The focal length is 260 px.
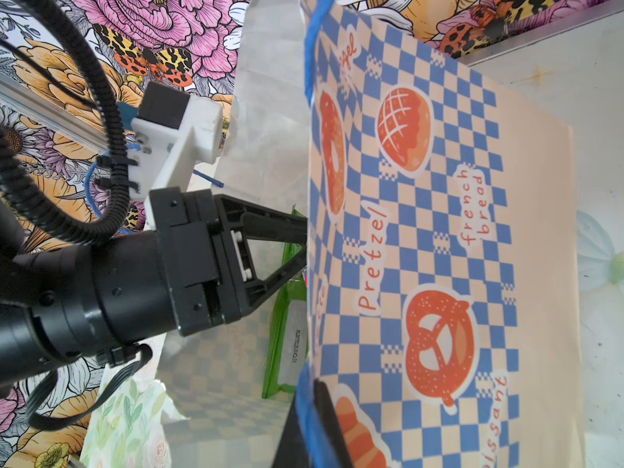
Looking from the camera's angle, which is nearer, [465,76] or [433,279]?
[433,279]

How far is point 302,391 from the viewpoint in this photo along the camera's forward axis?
0.08 metres

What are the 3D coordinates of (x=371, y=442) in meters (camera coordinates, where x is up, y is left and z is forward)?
(-0.084, -0.025, 0.109)

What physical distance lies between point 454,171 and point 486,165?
29 millimetres

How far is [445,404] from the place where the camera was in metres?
0.14

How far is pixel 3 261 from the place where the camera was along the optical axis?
105mm

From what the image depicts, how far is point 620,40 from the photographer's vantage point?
317mm

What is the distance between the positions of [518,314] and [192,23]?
0.55 metres

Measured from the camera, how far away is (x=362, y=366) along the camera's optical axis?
0.371ft

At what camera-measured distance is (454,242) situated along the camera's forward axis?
0.16m

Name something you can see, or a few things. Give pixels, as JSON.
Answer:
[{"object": "blue cord handle", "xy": [311, 61]}]

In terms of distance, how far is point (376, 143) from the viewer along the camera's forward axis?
14.2 centimetres

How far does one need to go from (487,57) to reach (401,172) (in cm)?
39.0

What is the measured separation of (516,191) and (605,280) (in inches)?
6.86

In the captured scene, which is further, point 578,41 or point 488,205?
point 578,41

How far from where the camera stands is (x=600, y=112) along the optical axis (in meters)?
0.30

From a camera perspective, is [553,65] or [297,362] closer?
[297,362]

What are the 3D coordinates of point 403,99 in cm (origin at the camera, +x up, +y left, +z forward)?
(7.2, -5.3, 15.5)
